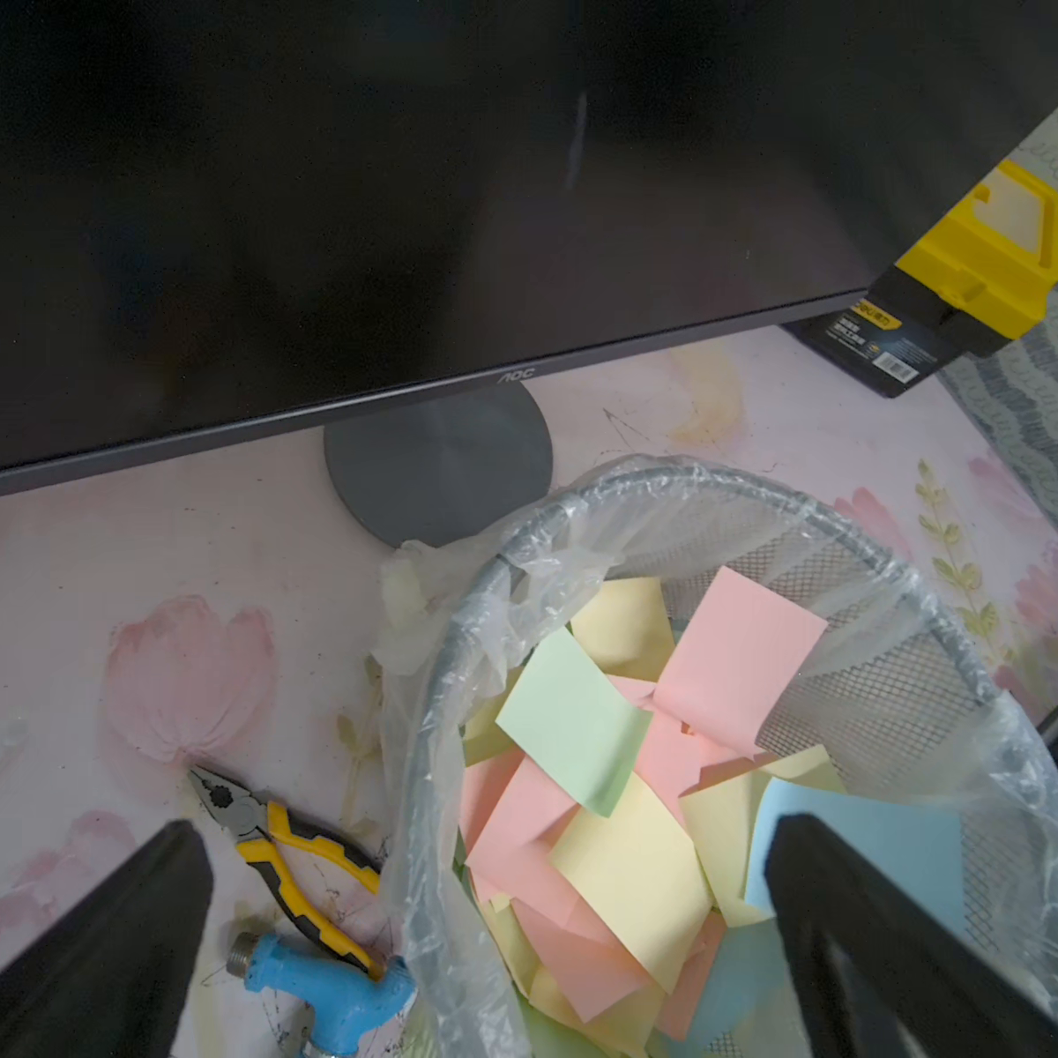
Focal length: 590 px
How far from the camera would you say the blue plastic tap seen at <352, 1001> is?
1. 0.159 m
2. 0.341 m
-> 2. 0.341 m
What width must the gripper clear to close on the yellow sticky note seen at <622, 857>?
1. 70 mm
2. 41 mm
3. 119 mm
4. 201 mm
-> 1. 70 mm
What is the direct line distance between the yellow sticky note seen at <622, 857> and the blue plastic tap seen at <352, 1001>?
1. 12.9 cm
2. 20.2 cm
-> 2. 20.2 cm
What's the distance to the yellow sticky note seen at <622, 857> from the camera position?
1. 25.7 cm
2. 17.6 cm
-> 1. 25.7 cm
